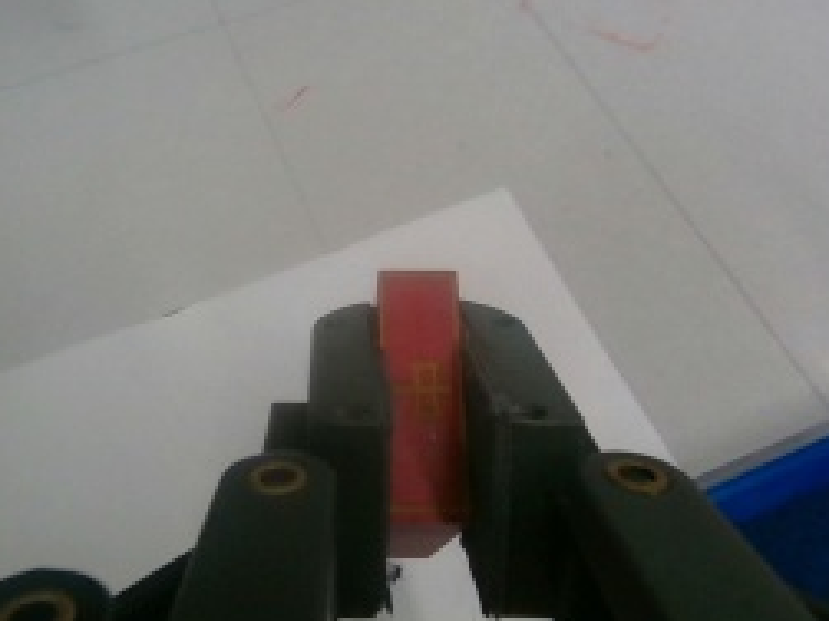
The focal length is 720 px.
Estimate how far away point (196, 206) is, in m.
0.196
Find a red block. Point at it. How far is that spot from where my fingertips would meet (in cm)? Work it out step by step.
Where the fingertips would meet: pixel (405, 364), depth ≈ 11.2 cm
Red block: pixel (421, 315), depth ≈ 9.7 cm
Forward = object depth - fingertip depth = 9.7 - 11.2 = -1.5 cm
Right of the fingertips ≈ 0.1 cm
Down from the fingertips ≈ -0.8 cm
Total distance = √(forward² + right² + down²) = √((-1.5)² + 0.1² + (-0.8)²) = 1.7 cm
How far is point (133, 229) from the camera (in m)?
0.193
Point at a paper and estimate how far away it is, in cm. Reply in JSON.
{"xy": [104, 431], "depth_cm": 16.6}
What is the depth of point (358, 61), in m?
0.218
